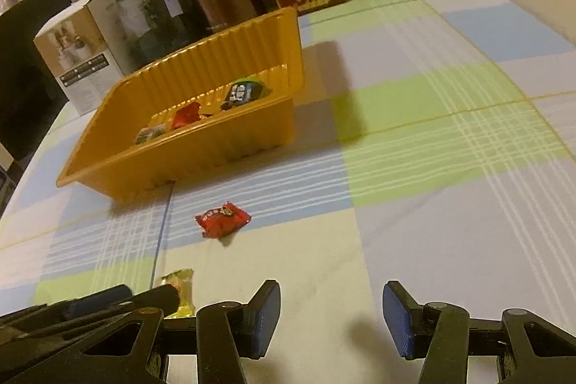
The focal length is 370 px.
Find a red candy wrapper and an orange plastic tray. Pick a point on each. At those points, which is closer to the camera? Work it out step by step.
Red candy wrapper: at (219, 221), depth ≈ 26.9 cm
Orange plastic tray: at (263, 47), depth ≈ 41.4 cm
Depths: 26.9 < 41.4
Answer: red candy wrapper
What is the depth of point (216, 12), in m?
0.498
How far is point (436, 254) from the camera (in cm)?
22.0
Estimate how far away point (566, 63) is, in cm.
30.6
